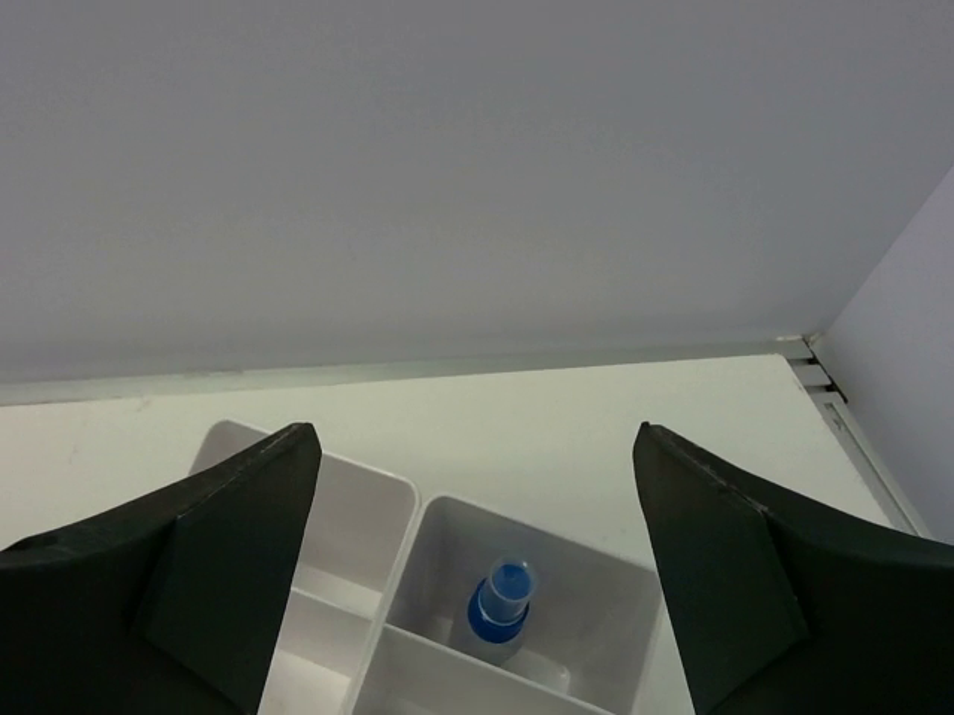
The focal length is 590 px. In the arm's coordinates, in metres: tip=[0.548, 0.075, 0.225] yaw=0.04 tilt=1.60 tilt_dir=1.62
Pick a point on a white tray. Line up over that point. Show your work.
White tray: at (582, 611)
Spot straight below the gripper: (442, 672)
Offset right in the picture: about 0.056 m
Offset up in the picture: about 0.003 m
Picture right, in the arm's axes = (cos(yaw), sin(yaw)) = (cos(0.04), sin(0.04)) = (0.999, 0.040)
Picture up, in the arm's axes = (-sin(yaw), cos(yaw)) = (-0.040, 0.999)
Move = offset right * picture right + offset up * picture up = 0.056 * (0.999, 0.040) + 0.003 * (-0.040, 0.999) = (0.056, 0.005) m
Target = tip + move = (0.548, 0.075) + (0.056, 0.005) = (0.604, 0.080) m
Distance to move = sqrt(0.056^2 + 0.005^2) = 0.056 m
Lined up before moving (within 0.02 m)? 0.056 >= 0.02, so no
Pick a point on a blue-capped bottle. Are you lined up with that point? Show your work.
Blue-capped bottle: at (503, 601)
Spot straight below the gripper: (442, 672)
Offset right in the picture: about 0.019 m
Offset up in the picture: about -0.007 m, ignoring height (the point only appears above the landing spot because of the viewpoint)
Picture right, in the arm's axes = (cos(yaw), sin(yaw)) = (cos(0.04), sin(0.04)) = (0.999, 0.040)
Picture up, in the arm's axes = (-sin(yaw), cos(yaw)) = (-0.040, 0.999)
Move = offset right * picture right + offset up * picture up = 0.019 * (0.999, 0.040) + (-0.007) * (-0.040, 0.999) = (0.019, -0.006) m
Target = tip + move = (0.548, 0.075) + (0.019, -0.006) = (0.567, 0.069) m
Distance to move = sqrt(0.019^2 + (-0.006)^2) = 0.01992 m
Lined up (within 0.02 m)? 0.01992 < 0.02, so yes
